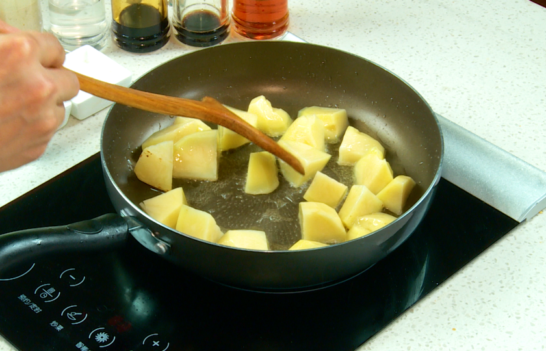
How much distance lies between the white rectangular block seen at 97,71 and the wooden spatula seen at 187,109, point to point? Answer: 15.7 cm
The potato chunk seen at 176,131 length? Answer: 5.6 cm
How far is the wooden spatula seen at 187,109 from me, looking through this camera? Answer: 64.9 cm
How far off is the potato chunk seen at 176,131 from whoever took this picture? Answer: 73.1 cm
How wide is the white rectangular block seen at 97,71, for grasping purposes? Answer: 6.3 cm
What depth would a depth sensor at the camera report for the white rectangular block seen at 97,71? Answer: 76.5 cm
